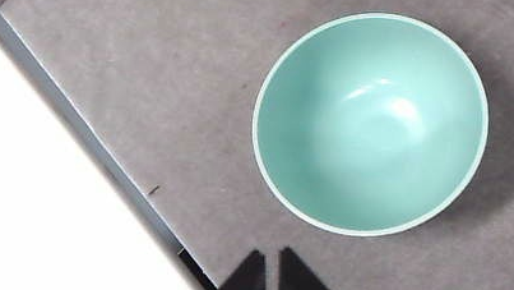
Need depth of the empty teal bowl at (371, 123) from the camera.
Its depth is about 13.7 inches.

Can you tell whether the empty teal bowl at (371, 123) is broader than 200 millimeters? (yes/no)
no

